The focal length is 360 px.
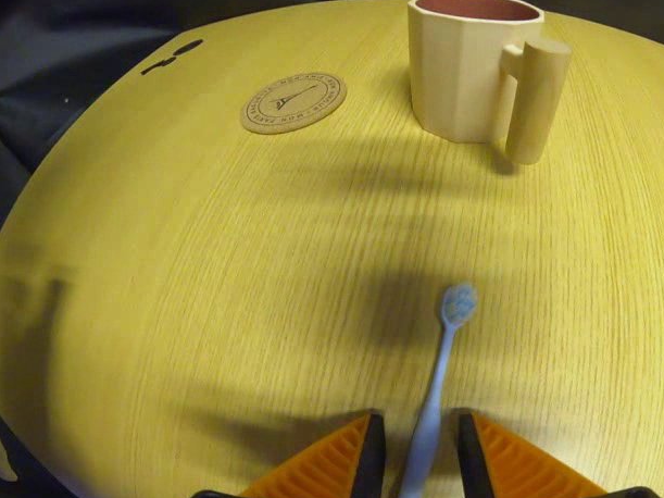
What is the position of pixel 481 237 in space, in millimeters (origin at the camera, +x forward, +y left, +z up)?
(169, -77, 7)

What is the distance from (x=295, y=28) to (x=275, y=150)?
0.290 metres

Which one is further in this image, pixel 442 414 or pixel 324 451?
pixel 442 414

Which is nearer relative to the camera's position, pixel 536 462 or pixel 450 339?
pixel 536 462

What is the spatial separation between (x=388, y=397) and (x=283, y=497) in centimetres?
7.8

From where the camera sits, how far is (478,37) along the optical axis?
0.133 metres

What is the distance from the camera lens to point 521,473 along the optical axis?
0.247 feet

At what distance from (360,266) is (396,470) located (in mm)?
114

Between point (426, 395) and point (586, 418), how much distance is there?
3.09 inches

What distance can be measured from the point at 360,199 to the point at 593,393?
17.2 centimetres

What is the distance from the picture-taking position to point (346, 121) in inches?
9.51

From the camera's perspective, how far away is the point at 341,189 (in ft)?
0.681

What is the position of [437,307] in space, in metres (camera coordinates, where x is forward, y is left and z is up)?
(0.157, -0.049, -0.031)

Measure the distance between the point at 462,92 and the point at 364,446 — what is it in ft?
0.667

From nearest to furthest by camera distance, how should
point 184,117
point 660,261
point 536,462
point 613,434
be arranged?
point 536,462
point 613,434
point 660,261
point 184,117

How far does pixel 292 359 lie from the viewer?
16.3cm

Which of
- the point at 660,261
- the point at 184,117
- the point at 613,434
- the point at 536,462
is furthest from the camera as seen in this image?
the point at 184,117

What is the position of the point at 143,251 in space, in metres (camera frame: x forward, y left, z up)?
(0.229, 0.139, 0.000)

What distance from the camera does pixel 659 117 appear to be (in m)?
0.181

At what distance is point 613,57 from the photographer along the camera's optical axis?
9.26 inches

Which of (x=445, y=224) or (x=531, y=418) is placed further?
(x=445, y=224)

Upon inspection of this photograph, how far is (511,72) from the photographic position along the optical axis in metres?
0.137

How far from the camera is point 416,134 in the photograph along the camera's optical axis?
0.219 metres
